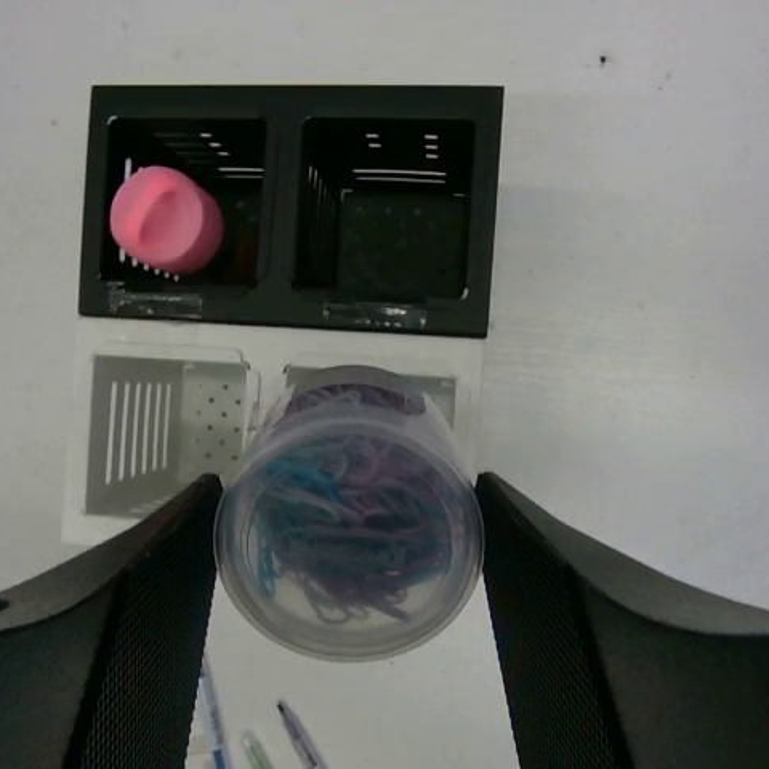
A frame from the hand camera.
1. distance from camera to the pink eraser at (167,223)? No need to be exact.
around 26 cm
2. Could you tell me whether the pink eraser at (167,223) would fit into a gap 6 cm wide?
yes
